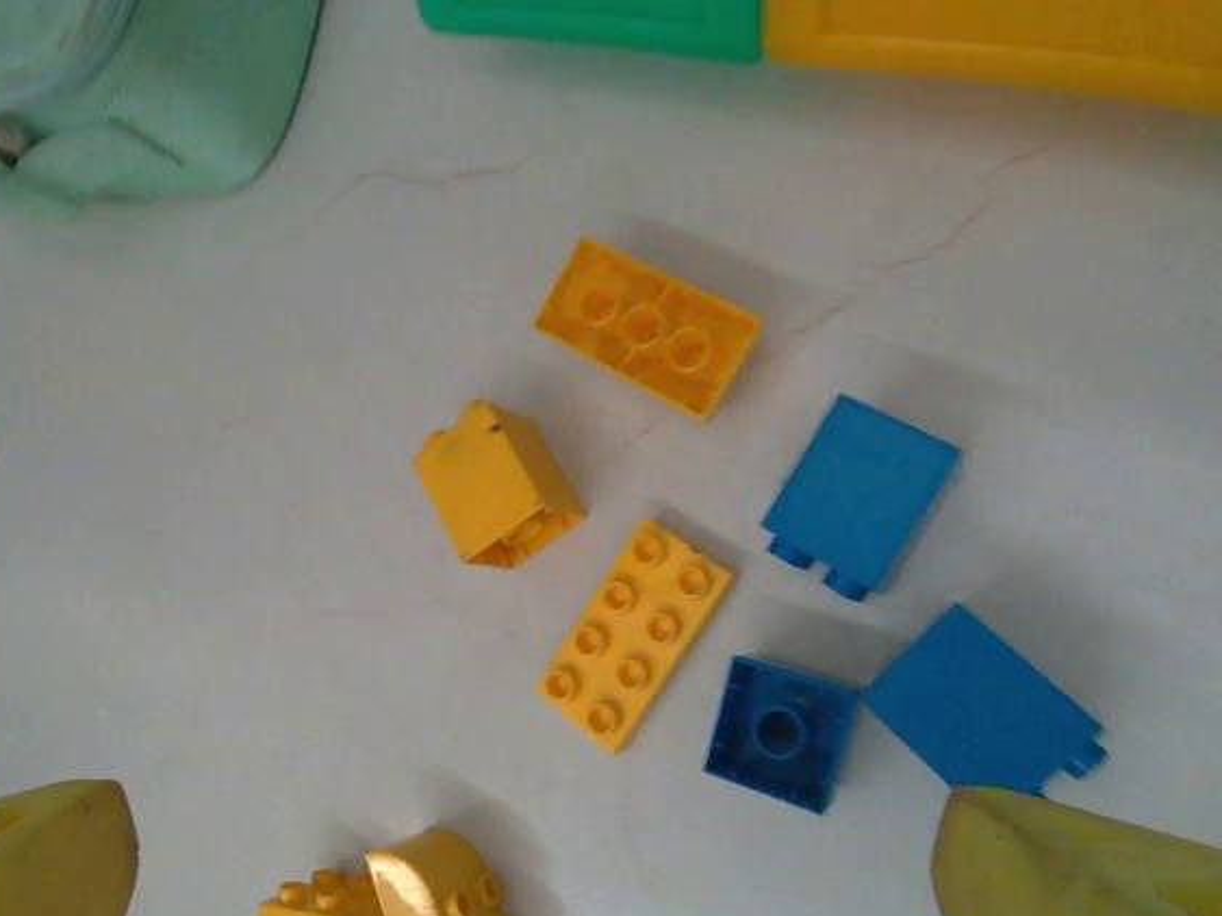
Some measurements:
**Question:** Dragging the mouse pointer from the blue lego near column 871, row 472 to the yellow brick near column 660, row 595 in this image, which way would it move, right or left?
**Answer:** left

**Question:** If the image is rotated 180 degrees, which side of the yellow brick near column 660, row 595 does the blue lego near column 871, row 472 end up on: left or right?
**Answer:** left

